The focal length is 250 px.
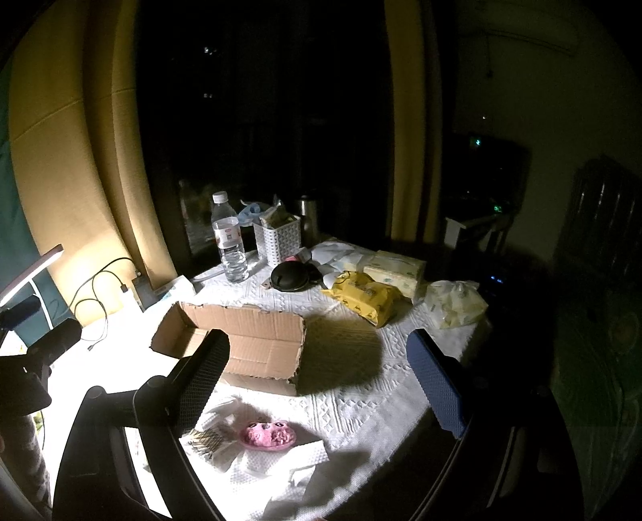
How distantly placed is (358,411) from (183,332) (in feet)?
1.206

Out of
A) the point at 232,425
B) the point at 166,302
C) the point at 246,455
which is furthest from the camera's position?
the point at 166,302

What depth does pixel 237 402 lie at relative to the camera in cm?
31.9

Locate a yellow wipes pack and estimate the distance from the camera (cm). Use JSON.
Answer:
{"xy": [362, 297], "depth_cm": 47.4}

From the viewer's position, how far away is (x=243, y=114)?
558mm

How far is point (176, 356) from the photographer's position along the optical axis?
15.26 inches

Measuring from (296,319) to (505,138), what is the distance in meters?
1.948

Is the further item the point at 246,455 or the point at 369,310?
the point at 369,310

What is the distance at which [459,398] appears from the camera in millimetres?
63

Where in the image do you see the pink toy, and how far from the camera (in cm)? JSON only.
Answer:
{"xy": [267, 435], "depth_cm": 25.9}

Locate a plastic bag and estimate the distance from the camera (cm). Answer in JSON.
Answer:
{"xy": [455, 303], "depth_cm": 44.8}

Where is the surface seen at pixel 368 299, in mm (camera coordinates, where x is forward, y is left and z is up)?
(469, -99, -74)

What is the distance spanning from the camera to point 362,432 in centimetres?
29.1

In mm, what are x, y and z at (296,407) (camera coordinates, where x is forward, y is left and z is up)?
(330, 32, -224)

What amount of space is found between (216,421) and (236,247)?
0.388m

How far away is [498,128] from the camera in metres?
1.270

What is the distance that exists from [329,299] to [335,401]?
24.6cm

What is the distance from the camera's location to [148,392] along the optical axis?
60mm

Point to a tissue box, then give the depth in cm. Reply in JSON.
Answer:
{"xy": [395, 269], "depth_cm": 51.3}

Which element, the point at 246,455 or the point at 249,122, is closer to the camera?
the point at 246,455

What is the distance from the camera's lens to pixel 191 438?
0.231 meters
